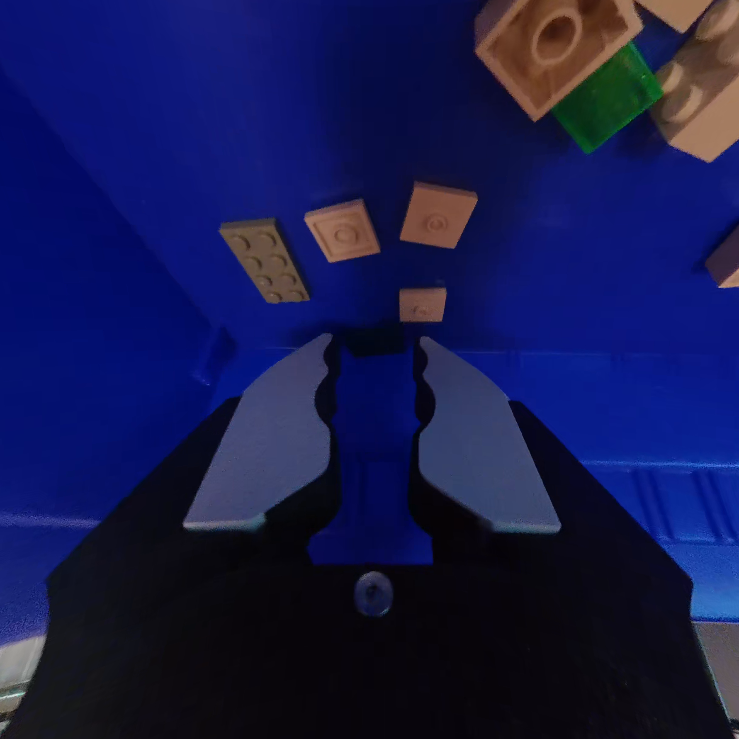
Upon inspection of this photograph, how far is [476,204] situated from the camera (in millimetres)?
84

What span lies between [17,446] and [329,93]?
9.9cm

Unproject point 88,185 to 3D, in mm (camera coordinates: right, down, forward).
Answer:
(-69, -45, 84)

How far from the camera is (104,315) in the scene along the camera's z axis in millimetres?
92

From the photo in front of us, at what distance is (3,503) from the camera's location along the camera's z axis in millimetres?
74

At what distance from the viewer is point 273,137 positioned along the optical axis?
0.239 ft

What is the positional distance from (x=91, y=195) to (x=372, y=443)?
0.376ft

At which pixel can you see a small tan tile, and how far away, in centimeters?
(422, 305), 11.9 centimeters

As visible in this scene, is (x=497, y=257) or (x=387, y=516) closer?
(x=497, y=257)

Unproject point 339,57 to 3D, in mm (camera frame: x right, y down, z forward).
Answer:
(-5, -57, 60)

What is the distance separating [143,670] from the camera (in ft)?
0.141

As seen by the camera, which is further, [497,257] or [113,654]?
[497,257]

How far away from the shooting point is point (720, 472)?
0.130 metres

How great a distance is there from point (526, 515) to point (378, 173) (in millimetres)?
81

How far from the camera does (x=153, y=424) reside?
11.4 centimetres

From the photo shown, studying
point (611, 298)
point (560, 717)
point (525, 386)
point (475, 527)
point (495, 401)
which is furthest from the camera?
point (525, 386)

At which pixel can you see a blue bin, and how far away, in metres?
(154, 138), 0.075 metres

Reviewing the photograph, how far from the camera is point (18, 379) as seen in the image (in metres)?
0.074

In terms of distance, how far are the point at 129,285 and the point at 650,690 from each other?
0.135m
